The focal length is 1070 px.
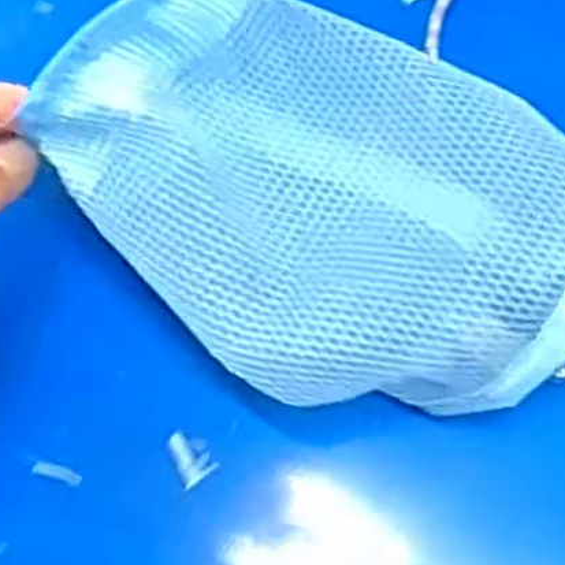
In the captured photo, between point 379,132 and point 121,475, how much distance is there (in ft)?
0.54

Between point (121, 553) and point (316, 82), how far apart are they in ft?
0.62

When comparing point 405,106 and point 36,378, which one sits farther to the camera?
point 36,378

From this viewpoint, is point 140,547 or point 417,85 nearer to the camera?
point 417,85

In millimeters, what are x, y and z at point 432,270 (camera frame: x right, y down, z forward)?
(50, -4, 355)

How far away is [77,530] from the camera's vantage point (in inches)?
16.34

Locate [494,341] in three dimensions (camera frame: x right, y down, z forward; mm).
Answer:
(69, 19, 347)

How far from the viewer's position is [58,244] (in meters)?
0.44

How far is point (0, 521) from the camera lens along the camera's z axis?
16.27 inches

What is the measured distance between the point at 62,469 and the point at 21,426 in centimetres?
2.4

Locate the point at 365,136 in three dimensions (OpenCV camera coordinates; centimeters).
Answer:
(2.9, -5.1, 36.7)

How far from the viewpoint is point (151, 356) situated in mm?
428

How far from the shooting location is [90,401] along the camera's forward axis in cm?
42.6

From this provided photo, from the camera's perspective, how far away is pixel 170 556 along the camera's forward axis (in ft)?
1.35

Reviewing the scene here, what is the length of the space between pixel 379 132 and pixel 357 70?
0.03 meters

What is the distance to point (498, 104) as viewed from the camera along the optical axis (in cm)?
36.8

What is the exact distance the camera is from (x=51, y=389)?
42.7 centimetres

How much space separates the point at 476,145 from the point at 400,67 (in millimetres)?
41

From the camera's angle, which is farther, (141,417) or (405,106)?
(141,417)

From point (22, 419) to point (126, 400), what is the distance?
0.04 meters

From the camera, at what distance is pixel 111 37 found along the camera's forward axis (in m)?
0.35
